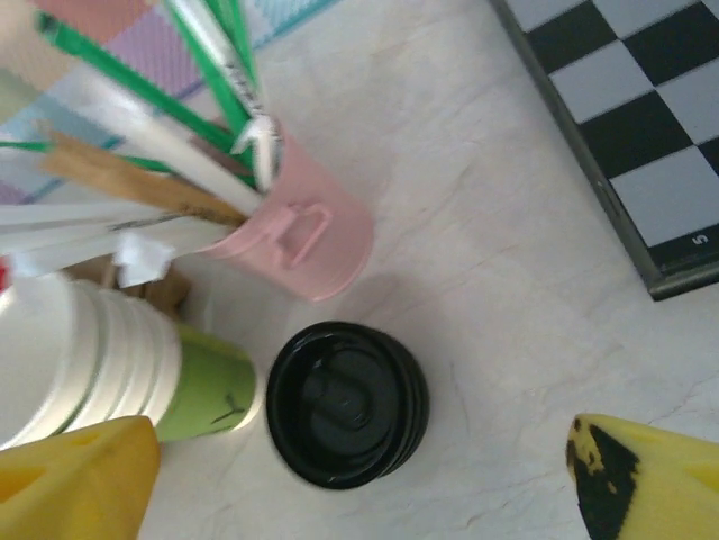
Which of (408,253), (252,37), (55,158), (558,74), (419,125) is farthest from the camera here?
(252,37)

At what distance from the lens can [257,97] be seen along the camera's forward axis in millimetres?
231

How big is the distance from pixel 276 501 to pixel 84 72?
49.8 cm

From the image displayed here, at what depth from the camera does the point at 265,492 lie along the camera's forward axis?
1.002 feet

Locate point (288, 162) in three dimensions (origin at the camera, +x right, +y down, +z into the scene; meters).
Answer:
(-0.036, -0.059, 0.239)

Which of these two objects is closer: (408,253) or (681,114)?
(681,114)

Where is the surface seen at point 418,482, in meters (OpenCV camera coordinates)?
(0.038, 0.125, 0.262)

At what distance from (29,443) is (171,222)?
0.132 metres

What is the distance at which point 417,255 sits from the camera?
1.018 ft

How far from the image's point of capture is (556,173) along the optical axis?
0.931ft

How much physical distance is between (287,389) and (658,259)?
0.687 feet

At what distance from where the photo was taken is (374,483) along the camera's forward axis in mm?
274

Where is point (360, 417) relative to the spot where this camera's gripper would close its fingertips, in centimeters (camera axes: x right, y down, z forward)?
(0.2, 5.2, 17.0)

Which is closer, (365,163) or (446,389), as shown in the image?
(446,389)

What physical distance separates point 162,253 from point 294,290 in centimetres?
15.5

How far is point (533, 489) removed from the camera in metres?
0.235

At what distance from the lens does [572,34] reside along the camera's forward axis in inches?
10.42

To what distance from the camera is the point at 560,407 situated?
24.1 cm

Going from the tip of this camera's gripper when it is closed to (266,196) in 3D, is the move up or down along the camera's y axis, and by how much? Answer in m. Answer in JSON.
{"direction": "up", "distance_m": 0.075}

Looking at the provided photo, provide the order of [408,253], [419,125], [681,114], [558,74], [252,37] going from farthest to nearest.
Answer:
[252,37] → [419,125] → [408,253] → [558,74] → [681,114]

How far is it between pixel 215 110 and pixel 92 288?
0.309 meters

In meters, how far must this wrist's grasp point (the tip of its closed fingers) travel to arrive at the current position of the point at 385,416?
0.167

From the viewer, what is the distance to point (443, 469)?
0.258 m

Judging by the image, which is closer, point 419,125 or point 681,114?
point 681,114

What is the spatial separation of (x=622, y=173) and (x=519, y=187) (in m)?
0.072

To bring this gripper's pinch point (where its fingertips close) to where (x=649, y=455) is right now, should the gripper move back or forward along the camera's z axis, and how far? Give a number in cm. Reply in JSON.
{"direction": "back", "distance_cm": 2.3}

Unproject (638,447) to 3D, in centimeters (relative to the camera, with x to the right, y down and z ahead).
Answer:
(4.7, 2.9, 7.3)
